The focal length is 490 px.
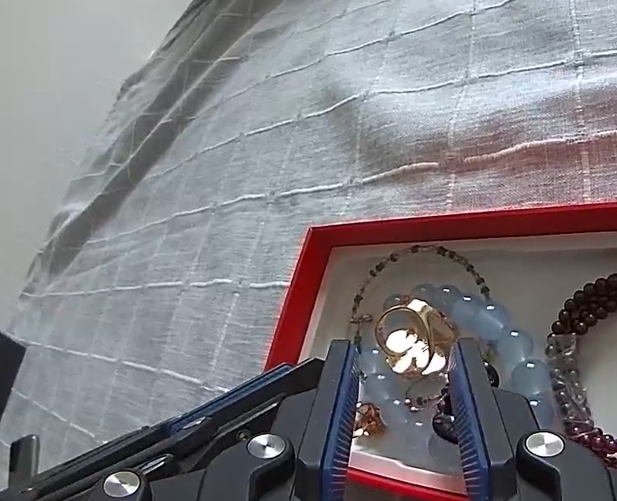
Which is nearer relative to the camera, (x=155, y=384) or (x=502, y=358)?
(x=502, y=358)

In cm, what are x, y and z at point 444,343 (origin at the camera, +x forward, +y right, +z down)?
(15.2, 4.3, 3.1)

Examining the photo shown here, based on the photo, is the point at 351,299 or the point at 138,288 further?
the point at 138,288

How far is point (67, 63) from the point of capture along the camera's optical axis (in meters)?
1.30

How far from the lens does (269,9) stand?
0.56 meters

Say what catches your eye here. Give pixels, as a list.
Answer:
- blue bracelet (514, 346)

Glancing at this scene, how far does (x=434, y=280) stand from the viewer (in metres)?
0.17

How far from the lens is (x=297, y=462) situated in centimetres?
7.8

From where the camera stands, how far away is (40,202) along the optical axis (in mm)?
1253

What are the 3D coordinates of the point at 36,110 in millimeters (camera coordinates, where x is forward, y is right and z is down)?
(1239, -825, -390)

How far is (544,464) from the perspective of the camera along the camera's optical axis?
0.219 feet

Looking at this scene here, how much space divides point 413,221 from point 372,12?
0.30 metres

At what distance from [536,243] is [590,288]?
0.03 m

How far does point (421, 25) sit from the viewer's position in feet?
1.07

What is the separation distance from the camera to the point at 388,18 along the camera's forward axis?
36.7 centimetres

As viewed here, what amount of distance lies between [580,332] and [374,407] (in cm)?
7.4

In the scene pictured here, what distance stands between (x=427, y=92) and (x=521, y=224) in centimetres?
16.7

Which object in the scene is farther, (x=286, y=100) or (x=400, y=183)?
(x=286, y=100)
